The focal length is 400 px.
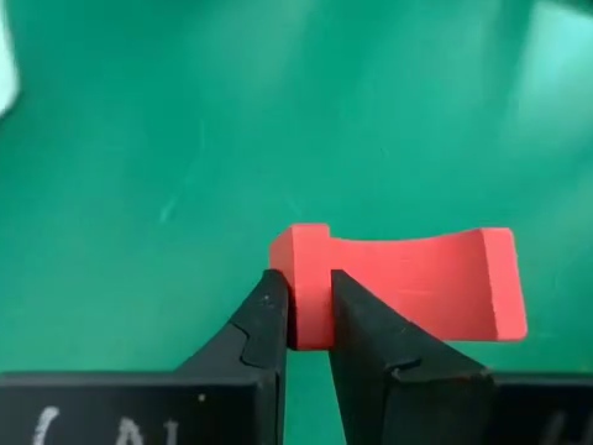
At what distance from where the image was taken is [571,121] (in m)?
0.29

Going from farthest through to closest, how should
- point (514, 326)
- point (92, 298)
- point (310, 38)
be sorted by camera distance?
1. point (310, 38)
2. point (92, 298)
3. point (514, 326)

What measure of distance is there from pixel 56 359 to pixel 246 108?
0.469 ft

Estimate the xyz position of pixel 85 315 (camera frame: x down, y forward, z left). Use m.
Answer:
(0.035, 0.141, 0.078)

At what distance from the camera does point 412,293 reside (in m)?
0.12

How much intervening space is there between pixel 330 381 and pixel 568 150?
233mm

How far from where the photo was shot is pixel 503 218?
23.2 centimetres

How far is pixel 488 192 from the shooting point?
0.24 meters

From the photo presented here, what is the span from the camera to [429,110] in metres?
0.25

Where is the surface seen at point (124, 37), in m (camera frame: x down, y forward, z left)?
(-0.096, 0.202, 0.090)

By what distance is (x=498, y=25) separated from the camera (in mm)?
322

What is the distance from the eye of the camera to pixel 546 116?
28.8 centimetres

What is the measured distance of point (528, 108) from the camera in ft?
0.94

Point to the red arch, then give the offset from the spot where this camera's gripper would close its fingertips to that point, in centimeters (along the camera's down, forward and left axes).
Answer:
(308, 252), offset (-1.2, -0.7, -0.1)

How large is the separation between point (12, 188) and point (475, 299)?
17.3 centimetres

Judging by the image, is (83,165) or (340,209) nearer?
(83,165)

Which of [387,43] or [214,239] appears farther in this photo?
[387,43]

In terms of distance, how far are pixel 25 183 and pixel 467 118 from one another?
247mm
